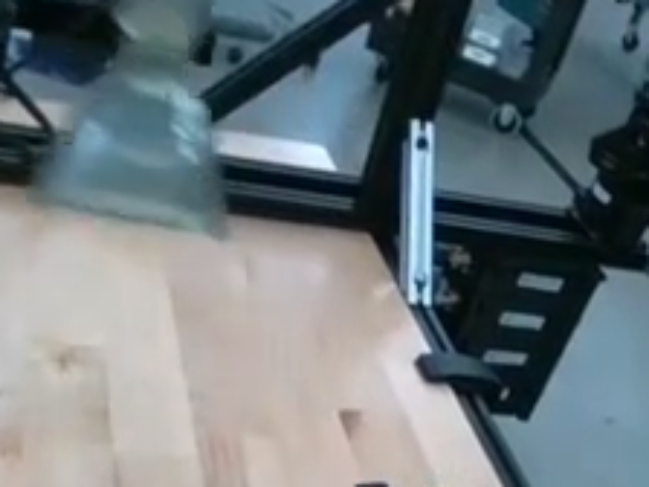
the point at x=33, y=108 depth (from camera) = 31in
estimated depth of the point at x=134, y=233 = 28in
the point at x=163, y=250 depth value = 27in
